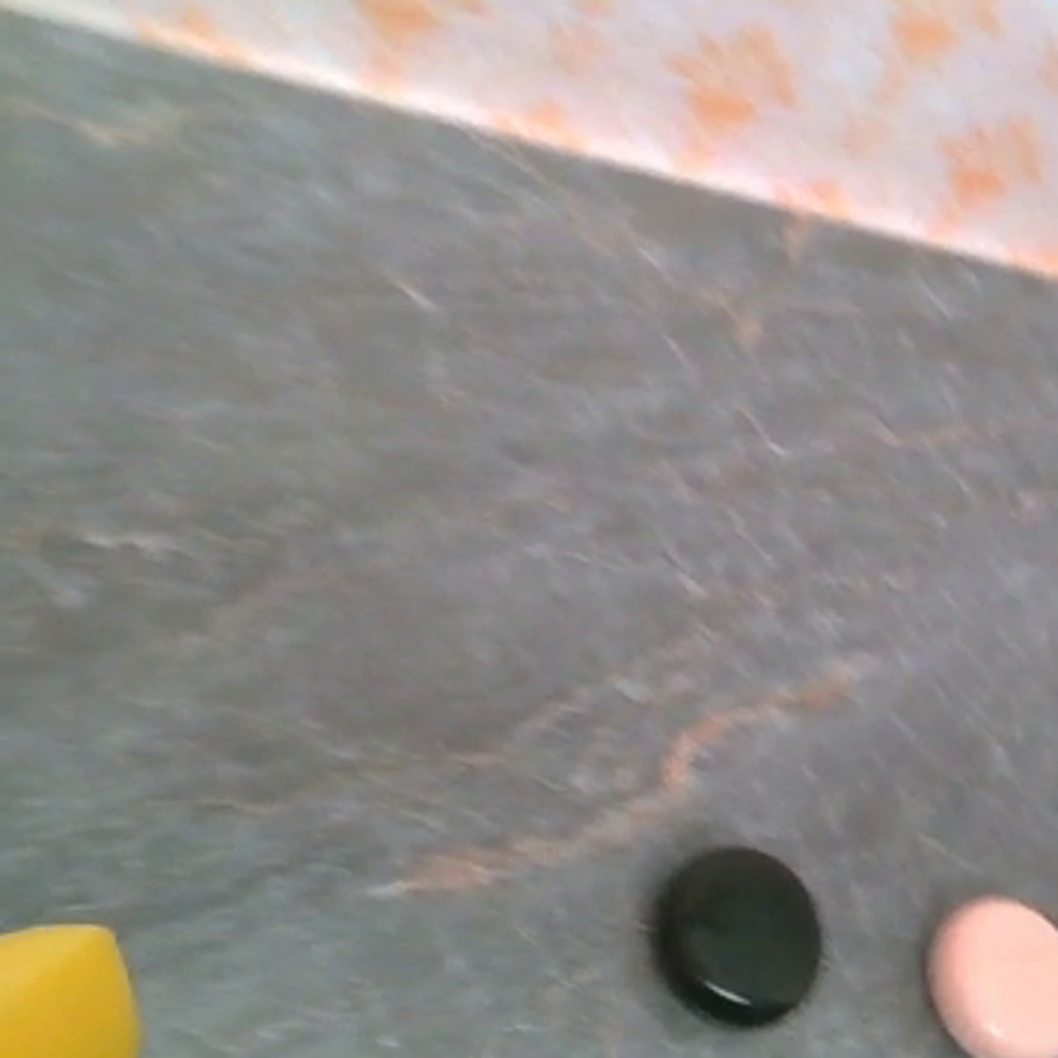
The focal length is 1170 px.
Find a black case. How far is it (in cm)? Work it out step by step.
Position in the image: (738, 931)
Opposite edges: (737, 848), (737, 1023)
Span in pixels = 1023 - 848 = 175 px
True span ≈ 4.6 cm
Distance from the camera = focal length * true span / span in pixels = 1170 * 4.6 / 175 = 30.8 cm
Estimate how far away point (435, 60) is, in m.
0.480
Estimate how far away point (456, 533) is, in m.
0.370
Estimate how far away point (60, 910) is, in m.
0.268
